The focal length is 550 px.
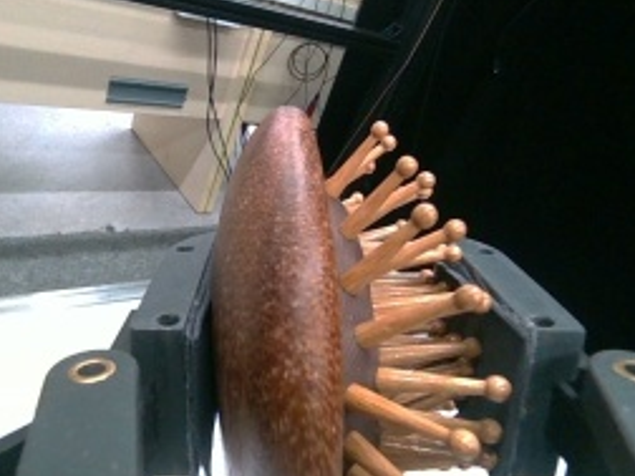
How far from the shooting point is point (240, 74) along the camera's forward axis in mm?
1486

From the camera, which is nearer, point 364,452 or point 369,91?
point 364,452

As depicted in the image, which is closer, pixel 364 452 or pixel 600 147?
pixel 364 452

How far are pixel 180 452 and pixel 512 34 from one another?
1427 millimetres

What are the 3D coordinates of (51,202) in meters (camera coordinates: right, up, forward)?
(-0.743, 0.099, 1.471)

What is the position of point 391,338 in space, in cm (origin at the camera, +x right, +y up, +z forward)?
(1.3, -1.8, 9.7)

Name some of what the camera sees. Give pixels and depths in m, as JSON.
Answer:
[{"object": "wooden bristles", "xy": [414, 318], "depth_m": 0.092}]

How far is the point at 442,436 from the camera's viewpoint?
0.084 metres

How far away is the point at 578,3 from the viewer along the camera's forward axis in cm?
120.3

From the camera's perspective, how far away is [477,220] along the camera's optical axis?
4.679ft

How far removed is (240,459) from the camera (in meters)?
0.075

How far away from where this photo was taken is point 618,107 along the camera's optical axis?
1.163 meters

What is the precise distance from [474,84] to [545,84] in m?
0.173

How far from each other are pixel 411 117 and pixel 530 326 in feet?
4.516

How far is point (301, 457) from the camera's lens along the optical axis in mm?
69

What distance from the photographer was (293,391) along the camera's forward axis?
0.070 m

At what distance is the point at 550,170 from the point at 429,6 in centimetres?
45.9

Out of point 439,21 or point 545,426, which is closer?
point 545,426
